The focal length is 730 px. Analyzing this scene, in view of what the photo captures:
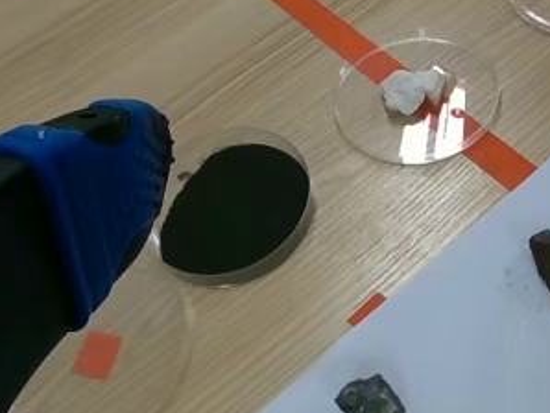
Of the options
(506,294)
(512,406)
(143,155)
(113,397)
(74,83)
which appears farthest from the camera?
(74,83)

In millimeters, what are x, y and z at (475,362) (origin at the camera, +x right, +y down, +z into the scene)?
(85, 67, 309)

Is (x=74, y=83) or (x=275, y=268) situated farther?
(x=74, y=83)

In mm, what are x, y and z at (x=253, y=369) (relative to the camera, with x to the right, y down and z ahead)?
(-8, 72, 334)

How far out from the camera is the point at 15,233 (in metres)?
0.087

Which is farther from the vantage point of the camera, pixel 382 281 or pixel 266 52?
pixel 266 52

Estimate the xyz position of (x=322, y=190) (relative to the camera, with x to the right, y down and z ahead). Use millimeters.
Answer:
(25, -8, 375)

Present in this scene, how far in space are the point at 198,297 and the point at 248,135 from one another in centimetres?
9.7

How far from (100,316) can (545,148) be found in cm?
23.4

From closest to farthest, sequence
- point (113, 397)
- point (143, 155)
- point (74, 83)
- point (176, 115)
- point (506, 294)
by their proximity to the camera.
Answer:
point (143, 155)
point (506, 294)
point (113, 397)
point (176, 115)
point (74, 83)

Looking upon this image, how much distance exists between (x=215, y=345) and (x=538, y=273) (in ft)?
0.493

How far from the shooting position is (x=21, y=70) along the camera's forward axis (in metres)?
0.482

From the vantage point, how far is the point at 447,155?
14.39 inches

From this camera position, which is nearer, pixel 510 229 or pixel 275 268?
pixel 510 229

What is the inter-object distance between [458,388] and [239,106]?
0.662 feet

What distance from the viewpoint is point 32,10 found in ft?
1.686

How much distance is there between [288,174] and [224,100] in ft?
0.243

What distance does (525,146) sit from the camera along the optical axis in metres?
0.357

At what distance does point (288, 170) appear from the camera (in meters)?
0.381

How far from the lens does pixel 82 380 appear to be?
354 millimetres

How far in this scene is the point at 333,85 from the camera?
41.1cm

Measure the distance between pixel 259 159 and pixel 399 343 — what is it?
12.7 cm

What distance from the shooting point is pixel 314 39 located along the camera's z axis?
0.434m
